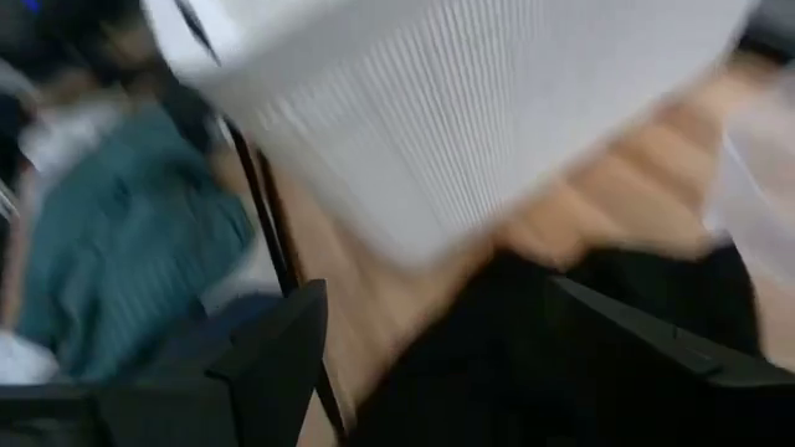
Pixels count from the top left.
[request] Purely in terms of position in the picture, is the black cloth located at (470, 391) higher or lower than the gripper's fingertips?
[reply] lower
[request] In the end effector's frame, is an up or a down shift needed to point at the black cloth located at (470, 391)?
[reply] down
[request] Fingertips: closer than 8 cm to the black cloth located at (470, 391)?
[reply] no
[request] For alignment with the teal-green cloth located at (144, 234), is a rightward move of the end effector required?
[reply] no
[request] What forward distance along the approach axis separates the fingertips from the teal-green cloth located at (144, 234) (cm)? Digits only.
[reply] 17.8
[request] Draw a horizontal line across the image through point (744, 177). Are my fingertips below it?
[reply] yes
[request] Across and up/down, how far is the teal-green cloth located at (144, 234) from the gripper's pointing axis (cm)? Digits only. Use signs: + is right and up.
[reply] (-20.3, -5.5)
